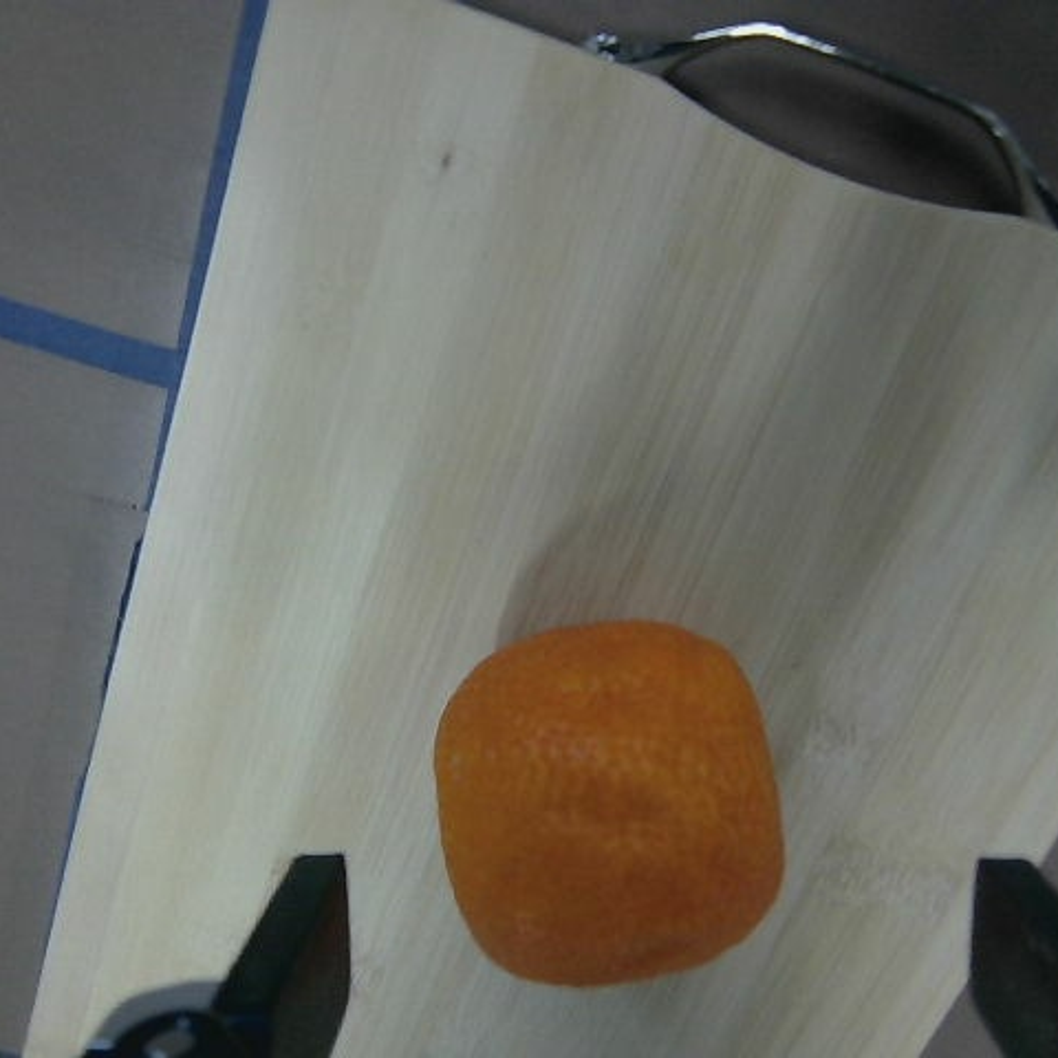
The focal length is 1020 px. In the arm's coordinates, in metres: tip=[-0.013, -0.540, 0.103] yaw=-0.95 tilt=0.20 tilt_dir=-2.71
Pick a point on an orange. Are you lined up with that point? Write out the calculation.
Orange: at (613, 825)
Going straight down, the gripper lands at: (642, 791)
Gap right in the image ~ -0.005 m
Gap up in the image ~ -0.006 m
Image right, in the arm's axes = (cos(yaw), sin(yaw)) = (cos(-0.95), sin(-0.95)) = (0.582, -0.813)
Image up, in the arm's axes = (-sin(yaw), cos(yaw)) = (0.813, 0.582)
Move = gap right * image right + gap up * image up = -0.005 * (0.582, -0.813) + (-0.006) * (0.813, 0.582) = (-0.008, 0.001) m
Goal = tip + move = (-0.013, -0.540) + (-0.008, 0.001) = (-0.021, -0.539) m
Distance to move = sqrt((-0.008)**2 + 0.001**2) = 0.008 m
Lined up (within 0.02 m)? 0.008 < 0.02, so yes
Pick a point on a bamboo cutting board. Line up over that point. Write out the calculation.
Bamboo cutting board: at (554, 353)
Going straight down, the gripper lands at: (642, 791)
Gap right in the image ~ -0.018 m
Gap up in the image ~ 0.072 m
Image right, in the arm's axes = (cos(yaw), sin(yaw)) = (cos(-0.95), sin(-0.95)) = (0.582, -0.813)
Image up, in the arm's axes = (-sin(yaw), cos(yaw)) = (0.813, 0.582)
Move = gap right * image right + gap up * image up = -0.018 * (0.582, -0.813) + 0.072 * (0.813, 0.582) = (0.048, 0.057) m
Goal = tip + move = (-0.013, -0.540) + (0.048, 0.057) = (0.035, -0.483) m
Distance to move = sqrt(0.048**2 + 0.057**2) = 0.075 m
Already lined up (within 0.02 m)? 0.075 >= 0.02, so no
